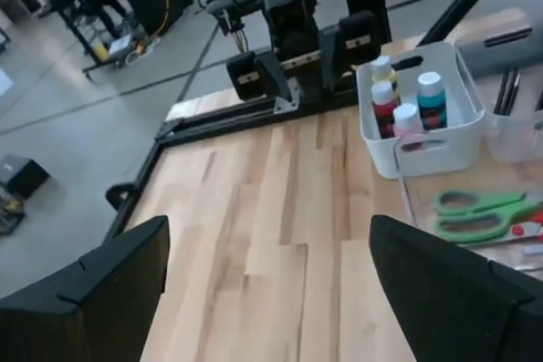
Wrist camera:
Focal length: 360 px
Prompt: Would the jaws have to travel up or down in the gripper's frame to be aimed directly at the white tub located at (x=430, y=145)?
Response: down

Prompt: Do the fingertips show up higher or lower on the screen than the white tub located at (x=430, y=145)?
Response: lower

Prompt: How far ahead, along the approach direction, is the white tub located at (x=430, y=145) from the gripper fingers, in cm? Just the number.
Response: 32.0

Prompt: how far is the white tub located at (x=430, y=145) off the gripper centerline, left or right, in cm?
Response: right by 22.2

